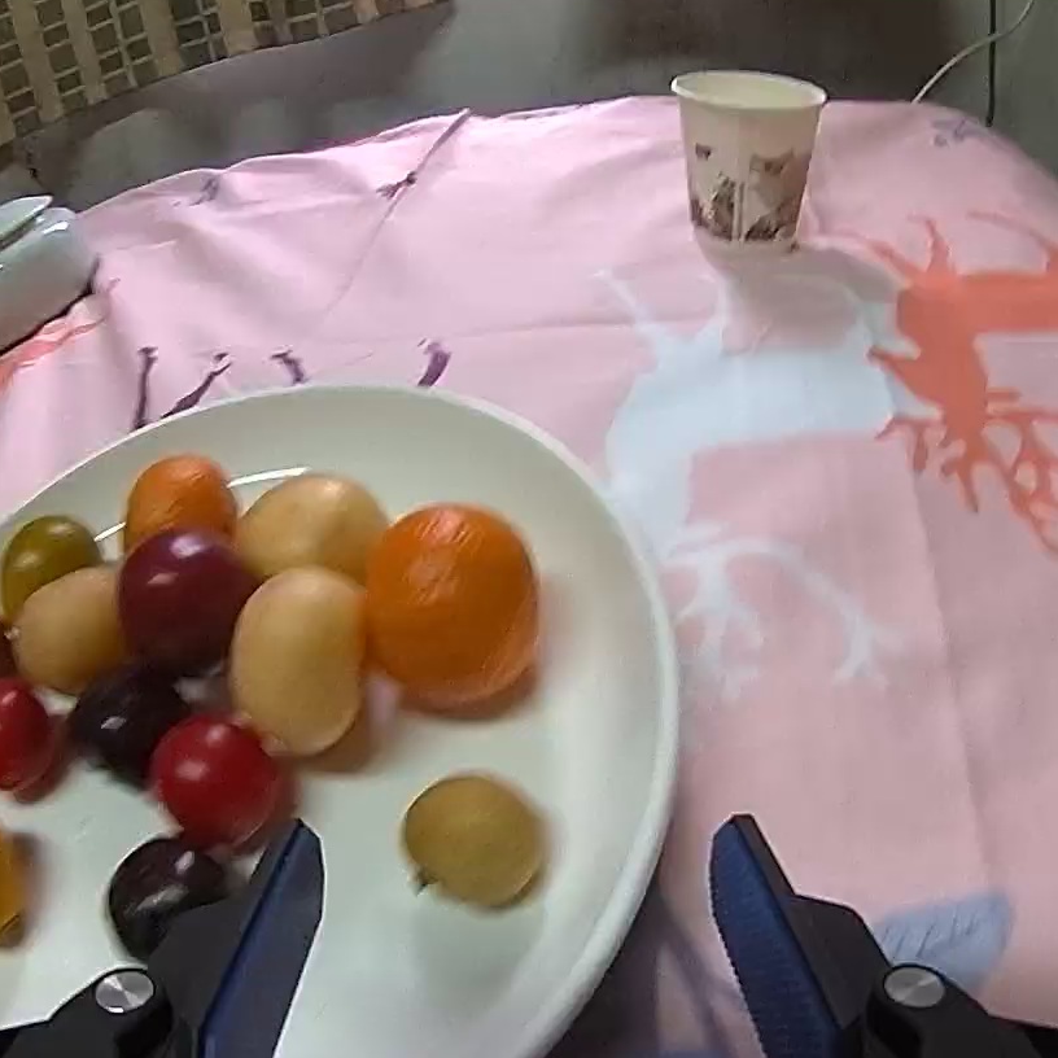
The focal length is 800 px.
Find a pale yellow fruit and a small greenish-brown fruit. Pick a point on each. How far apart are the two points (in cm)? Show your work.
Pale yellow fruit: at (297, 654), depth ≈ 16.8 cm
Small greenish-brown fruit: at (470, 835), depth ≈ 15.2 cm
Difference across the image ≈ 5.2 cm
Depth difference = 16.8 − 15.2 = 1.6 cm
Total distance = √(difference across the image² + depth difference²) = √(5.2² + 1.6²) = 5.4 cm
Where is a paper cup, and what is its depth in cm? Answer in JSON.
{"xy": [751, 127], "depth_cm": 28.4}
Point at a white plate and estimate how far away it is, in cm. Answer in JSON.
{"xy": [427, 1005], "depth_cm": 14.9}
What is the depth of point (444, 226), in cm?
41.0
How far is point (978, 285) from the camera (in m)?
0.282
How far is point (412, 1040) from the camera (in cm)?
14.3
